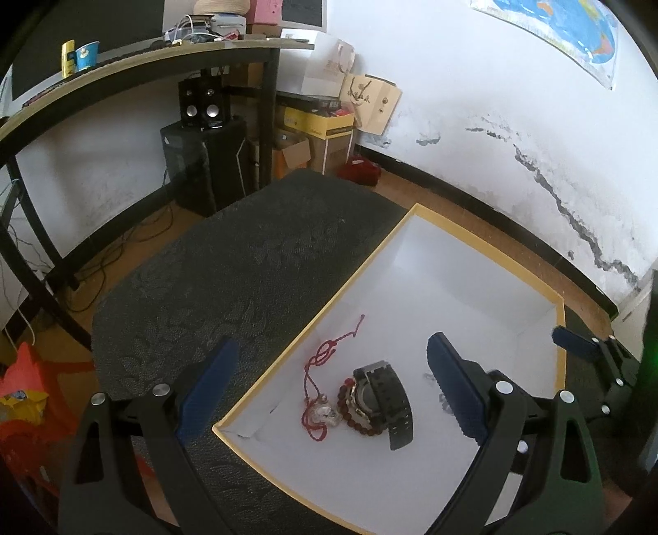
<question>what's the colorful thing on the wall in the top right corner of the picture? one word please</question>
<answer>map</answer>
<question>does the watch seen at (383, 395) sit further than 430 mm away from the lens
Reply YES or NO.</question>
<answer>NO.</answer>
<question>What is the distance between the camera and the surface at (422, 338)?</question>
<answer>It's roughly 286 mm from the lens.</answer>
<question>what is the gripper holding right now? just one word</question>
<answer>nothing</answer>
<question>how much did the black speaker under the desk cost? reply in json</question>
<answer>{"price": null, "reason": "can't tell from the photo"}</answer>
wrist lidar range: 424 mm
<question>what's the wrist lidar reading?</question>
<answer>the wrist lidar reads 424 mm.</answer>
